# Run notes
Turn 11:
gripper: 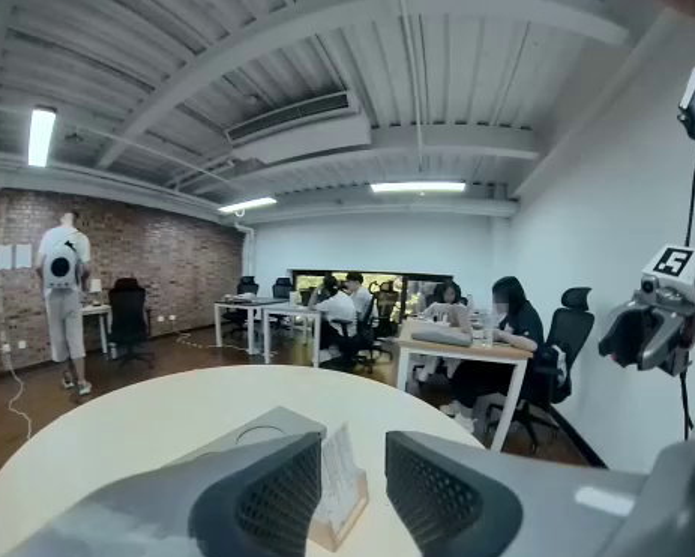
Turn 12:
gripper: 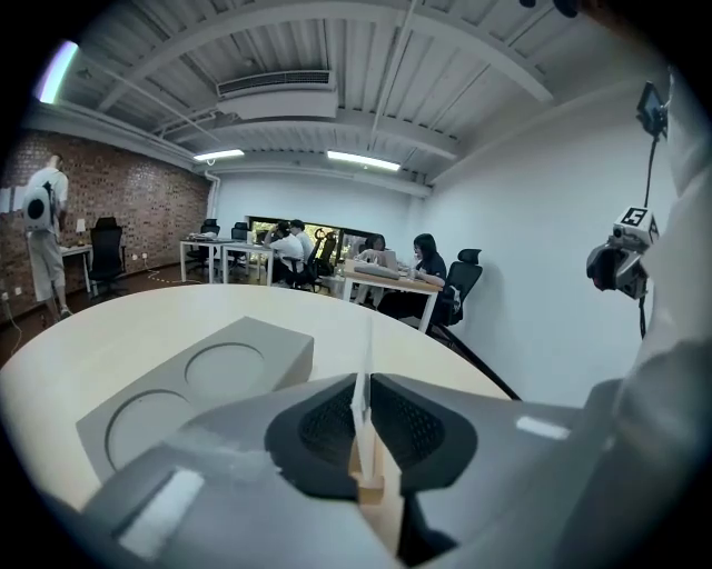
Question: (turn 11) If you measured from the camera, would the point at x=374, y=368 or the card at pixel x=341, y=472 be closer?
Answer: The card at pixel x=341, y=472

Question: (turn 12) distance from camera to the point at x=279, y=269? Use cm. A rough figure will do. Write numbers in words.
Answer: Two hundred seventeen centimetres

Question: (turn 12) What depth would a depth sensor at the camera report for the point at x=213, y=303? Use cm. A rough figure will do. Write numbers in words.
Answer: Thirty-five centimetres

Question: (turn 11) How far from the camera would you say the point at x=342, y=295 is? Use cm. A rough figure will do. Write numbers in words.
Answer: Two hundred forty-six centimetres

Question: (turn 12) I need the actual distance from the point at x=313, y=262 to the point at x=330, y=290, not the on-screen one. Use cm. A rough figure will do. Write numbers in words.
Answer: Eighty-eight centimetres

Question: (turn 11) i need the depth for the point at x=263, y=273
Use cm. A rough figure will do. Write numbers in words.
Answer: Four hundred seventy-seven centimetres

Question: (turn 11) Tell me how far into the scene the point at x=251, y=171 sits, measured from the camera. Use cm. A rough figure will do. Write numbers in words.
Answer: Two hundred ninety-six centimetres

